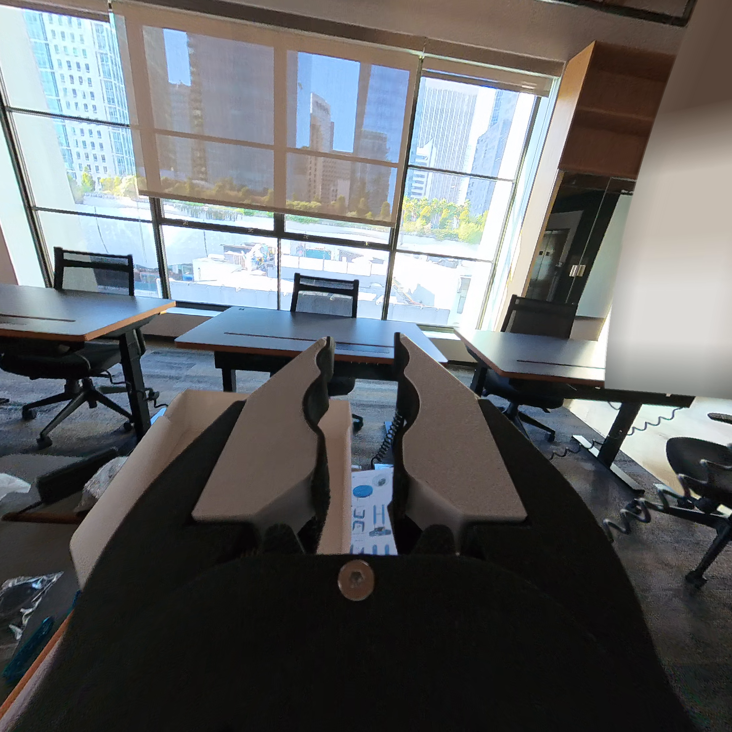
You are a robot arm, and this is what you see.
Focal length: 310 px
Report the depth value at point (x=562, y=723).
0.04 meters.
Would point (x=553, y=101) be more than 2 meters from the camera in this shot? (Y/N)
Y.
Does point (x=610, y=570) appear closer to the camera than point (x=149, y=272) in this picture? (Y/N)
Y.
